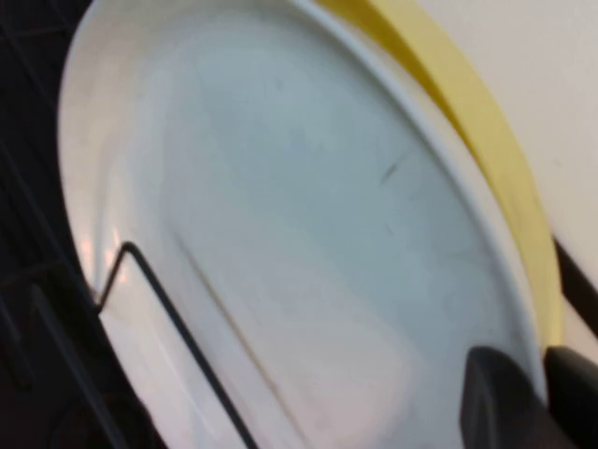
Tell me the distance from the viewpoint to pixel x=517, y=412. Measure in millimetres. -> 87
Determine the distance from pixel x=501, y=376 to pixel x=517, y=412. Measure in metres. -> 0.012
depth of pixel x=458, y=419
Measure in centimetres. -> 13.2
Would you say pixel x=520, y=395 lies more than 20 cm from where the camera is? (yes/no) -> no
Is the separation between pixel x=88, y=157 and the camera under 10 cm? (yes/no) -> no
